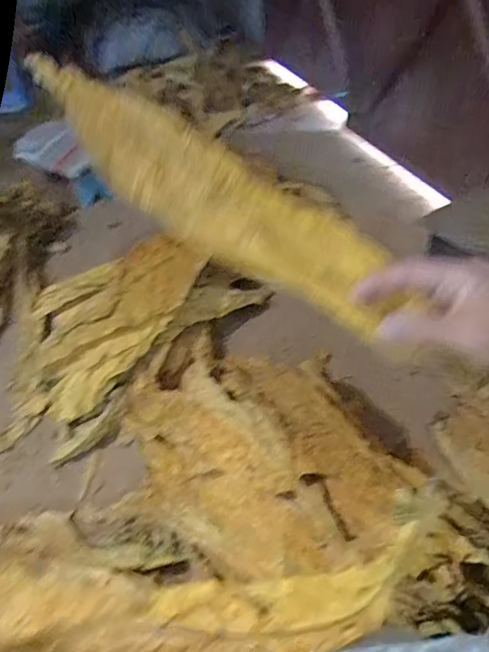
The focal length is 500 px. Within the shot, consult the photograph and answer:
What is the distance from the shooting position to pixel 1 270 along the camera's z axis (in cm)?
125.3

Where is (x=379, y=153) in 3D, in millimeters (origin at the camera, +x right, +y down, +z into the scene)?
(459, -585, 1693)

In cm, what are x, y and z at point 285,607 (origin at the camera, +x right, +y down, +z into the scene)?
(2.3, 15.7, 27.8)

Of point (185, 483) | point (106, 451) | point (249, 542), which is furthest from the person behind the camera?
point (106, 451)

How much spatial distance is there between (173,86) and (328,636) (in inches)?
83.13

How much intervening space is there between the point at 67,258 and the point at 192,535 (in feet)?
3.12

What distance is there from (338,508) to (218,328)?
1.804 ft

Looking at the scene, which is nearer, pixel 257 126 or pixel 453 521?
pixel 453 521

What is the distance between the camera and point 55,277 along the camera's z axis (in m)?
1.44

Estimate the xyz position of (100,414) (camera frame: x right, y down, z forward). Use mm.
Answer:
(-260, 161, 904)

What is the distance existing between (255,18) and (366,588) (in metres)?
2.72

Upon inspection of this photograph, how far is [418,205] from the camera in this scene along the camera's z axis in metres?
1.54

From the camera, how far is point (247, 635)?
27.6 centimetres

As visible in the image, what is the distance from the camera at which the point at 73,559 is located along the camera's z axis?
0.72m

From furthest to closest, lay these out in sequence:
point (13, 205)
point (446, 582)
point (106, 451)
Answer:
point (13, 205) > point (106, 451) > point (446, 582)

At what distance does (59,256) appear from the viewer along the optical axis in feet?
4.64

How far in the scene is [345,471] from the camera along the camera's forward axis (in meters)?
0.60

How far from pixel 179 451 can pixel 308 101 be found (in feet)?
6.32

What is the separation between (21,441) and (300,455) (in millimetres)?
564

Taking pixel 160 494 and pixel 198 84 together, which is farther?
pixel 198 84

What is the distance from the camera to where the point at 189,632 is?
0.28 meters

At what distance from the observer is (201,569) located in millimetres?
715

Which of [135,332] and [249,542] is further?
[135,332]
